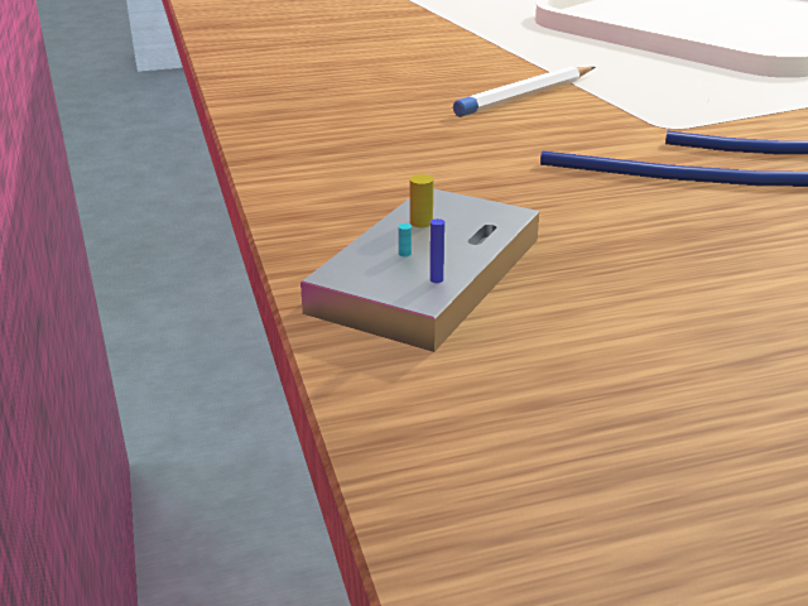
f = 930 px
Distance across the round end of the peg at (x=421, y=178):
9 mm
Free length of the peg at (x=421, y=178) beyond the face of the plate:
18 mm
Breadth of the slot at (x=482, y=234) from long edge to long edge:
6 mm
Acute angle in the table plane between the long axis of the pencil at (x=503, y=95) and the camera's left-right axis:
41 deg
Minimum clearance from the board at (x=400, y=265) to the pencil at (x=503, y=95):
122 mm
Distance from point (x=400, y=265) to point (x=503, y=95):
219 mm
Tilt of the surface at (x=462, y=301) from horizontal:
89 deg
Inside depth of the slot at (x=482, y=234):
6 mm
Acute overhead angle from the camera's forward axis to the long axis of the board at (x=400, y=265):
29 deg
